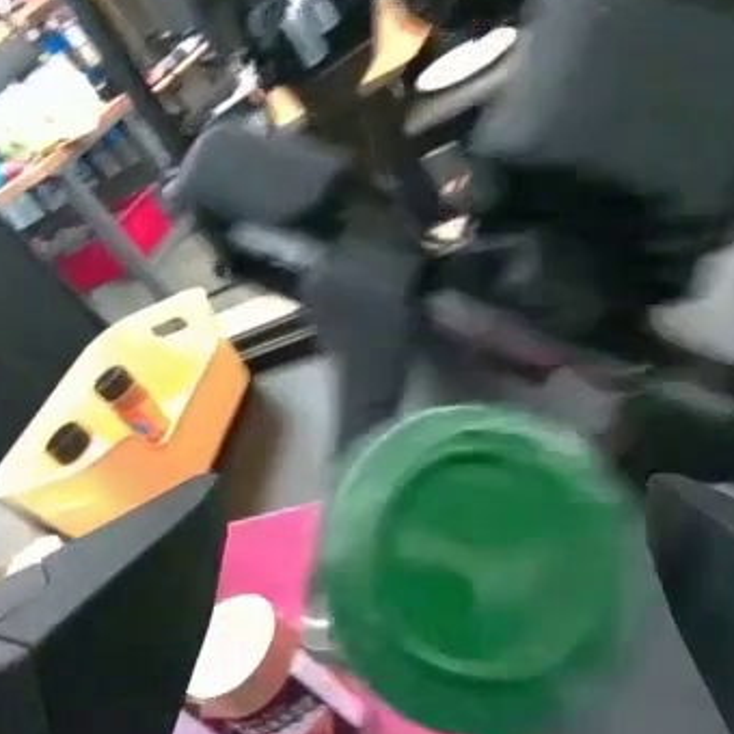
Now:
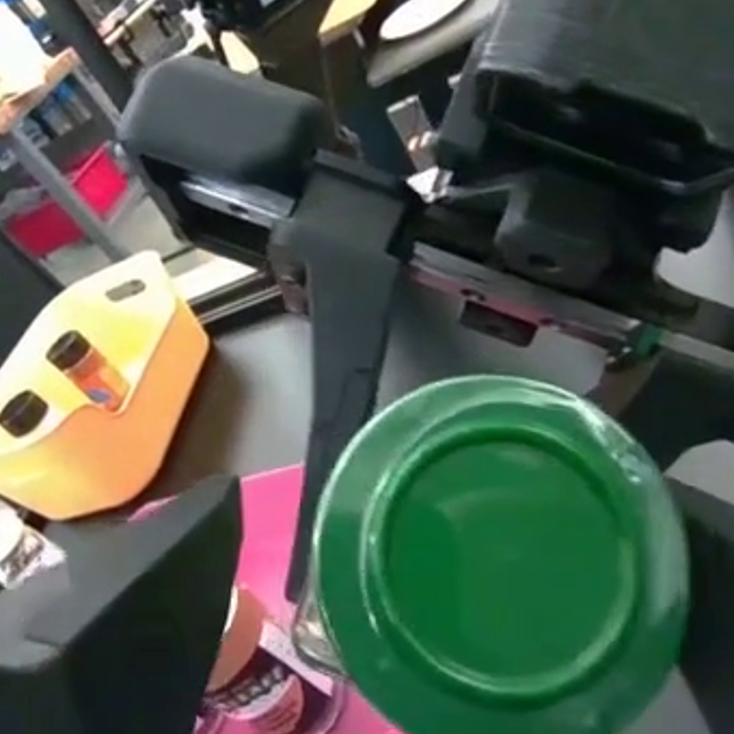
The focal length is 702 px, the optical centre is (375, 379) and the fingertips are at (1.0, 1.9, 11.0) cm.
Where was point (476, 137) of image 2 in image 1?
[488, 198]
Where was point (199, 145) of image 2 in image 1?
[243, 199]
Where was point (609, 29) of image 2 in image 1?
[595, 114]
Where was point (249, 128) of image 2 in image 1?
[287, 185]
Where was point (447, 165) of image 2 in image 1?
[476, 214]
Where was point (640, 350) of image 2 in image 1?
[637, 396]
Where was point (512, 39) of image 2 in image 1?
[516, 118]
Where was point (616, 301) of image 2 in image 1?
[614, 350]
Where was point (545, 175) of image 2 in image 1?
[543, 236]
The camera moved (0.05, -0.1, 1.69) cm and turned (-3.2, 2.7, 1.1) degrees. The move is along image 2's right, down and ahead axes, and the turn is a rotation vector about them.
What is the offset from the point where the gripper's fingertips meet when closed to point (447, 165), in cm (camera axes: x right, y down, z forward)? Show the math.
In image 1: (476, 214)
Lens distortion: small
Corrected for the turn = (476, 214) rotated by (3.2, -2.7, -1.1) degrees = (440, 171)
Disparity in x = 440 - 447 = -7 px, too small to triangulate
Depth by eye ~ 15.2 cm
Right of the camera = (x - centre x) * depth / focal length = (447 - 375) * 15.2 / 702 = 1.6 cm
Down from the camera = (y - centre y) * depth / focal length = (165 - 379) * 15.2 / 702 = -4.6 cm
From the fingertips = (right, down, depth) - fingertips = (1.6, -4.6, 15.2) - (1.0, 1.9, 11.0) = (0.6, -6.5, 4.2) cm
Between the fingers? no
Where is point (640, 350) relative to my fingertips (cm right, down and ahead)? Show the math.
In image 1: (637, 396)
Lens distortion: too large to triangulate
Depth by eye ~ 15.4 cm
Right of the camera = (x - centre x) * depth / focal length = (640 - 375) * 15.4 / 702 = 5.8 cm
Down from the camera = (y - centre y) * depth / focal length = (350 - 379) * 15.4 / 702 = -0.6 cm
From the fingertips = (right, down, depth) - fingertips = (5.8, -0.6, 15.4) - (1.0, 1.9, 11.0) = (4.8, -2.5, 4.4) cm
Between the fingers? no
